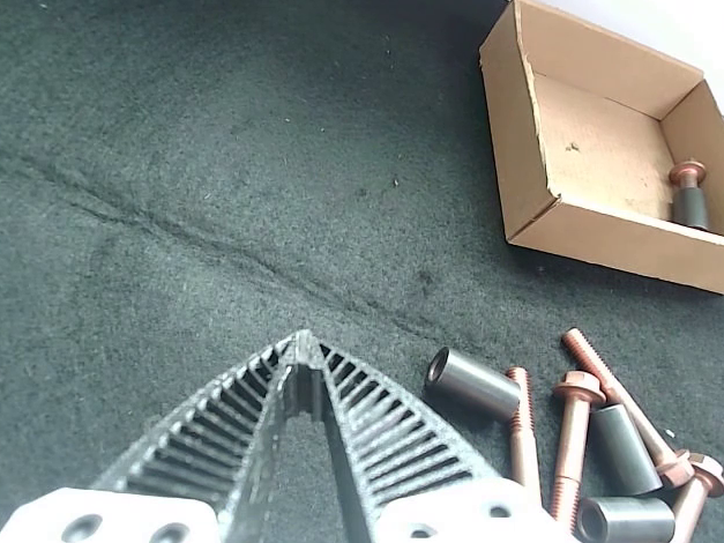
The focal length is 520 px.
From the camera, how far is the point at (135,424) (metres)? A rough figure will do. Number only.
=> 0.16
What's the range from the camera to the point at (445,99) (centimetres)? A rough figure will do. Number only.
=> 30
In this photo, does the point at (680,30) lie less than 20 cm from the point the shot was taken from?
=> no
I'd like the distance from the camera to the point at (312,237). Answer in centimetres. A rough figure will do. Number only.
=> 22
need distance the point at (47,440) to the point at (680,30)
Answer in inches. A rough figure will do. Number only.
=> 18
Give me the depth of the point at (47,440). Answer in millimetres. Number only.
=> 152
